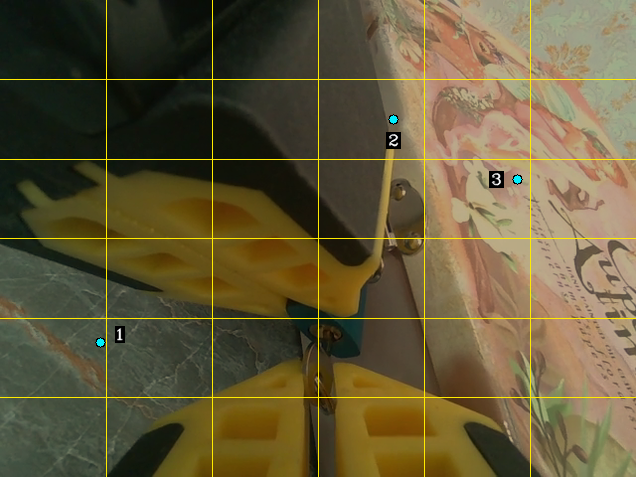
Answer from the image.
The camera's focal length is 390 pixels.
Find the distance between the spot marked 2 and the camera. 12 cm
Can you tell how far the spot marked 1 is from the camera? 13 cm
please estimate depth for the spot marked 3 14 cm
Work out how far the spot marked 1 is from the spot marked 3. 16 cm
